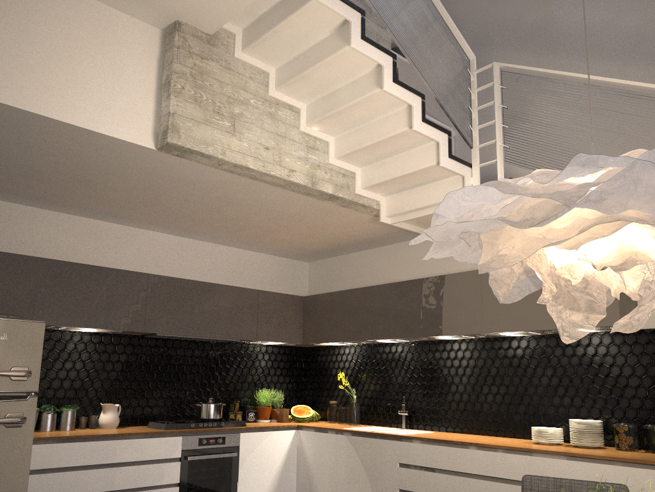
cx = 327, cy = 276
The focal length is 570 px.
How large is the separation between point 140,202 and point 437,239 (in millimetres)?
3484

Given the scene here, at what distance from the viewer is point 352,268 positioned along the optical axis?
6.27m

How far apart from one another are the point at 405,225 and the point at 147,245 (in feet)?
8.16

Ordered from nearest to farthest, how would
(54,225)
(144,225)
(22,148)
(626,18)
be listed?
(22,148), (626,18), (54,225), (144,225)

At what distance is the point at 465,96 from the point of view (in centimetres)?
411

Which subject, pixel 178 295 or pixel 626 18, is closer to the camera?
pixel 626 18

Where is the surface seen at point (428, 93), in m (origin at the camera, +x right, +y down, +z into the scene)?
(1.03, -1.88, 5.80)

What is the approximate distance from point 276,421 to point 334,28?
3.98 m

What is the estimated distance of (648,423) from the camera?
3.88 meters

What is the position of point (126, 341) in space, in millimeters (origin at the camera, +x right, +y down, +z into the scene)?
(-1844, 585, 5190)

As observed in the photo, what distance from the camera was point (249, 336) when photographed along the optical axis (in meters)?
5.71

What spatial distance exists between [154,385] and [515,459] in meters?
3.25

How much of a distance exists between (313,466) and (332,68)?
11.8ft

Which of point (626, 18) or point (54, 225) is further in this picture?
point (54, 225)

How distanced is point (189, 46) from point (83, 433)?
2.99 m

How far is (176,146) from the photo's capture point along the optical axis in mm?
3492

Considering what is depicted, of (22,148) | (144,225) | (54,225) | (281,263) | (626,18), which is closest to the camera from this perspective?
(22,148)

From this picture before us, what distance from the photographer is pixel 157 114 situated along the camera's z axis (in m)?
3.60

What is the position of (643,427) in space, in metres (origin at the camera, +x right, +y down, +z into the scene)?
(2.10, 1.00, 3.76)

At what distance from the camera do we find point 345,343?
19.3 ft

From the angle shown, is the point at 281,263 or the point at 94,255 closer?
the point at 94,255

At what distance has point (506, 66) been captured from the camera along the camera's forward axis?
4.03 m

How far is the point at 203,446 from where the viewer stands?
4.93 m
